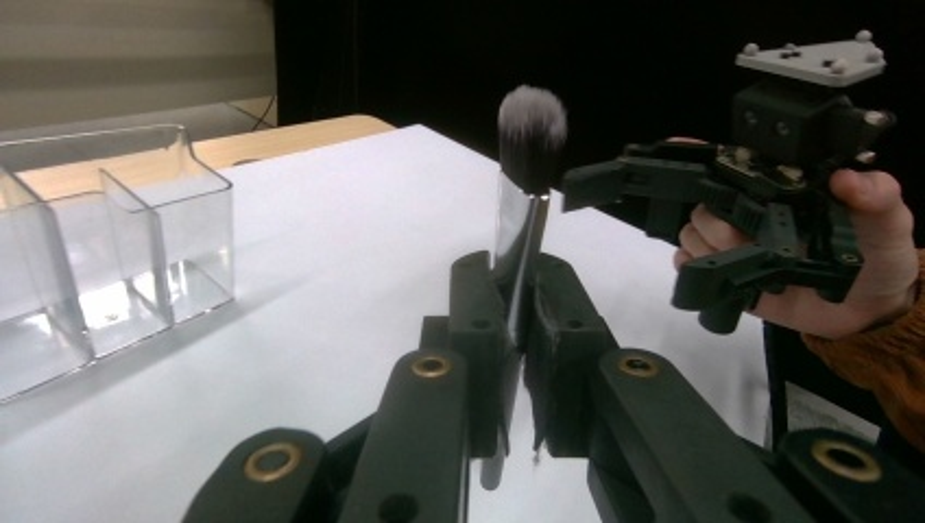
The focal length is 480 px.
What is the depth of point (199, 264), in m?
0.27
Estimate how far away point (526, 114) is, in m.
0.08
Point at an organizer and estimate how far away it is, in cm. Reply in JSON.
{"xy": [116, 260], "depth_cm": 23.1}
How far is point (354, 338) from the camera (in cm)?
31.2
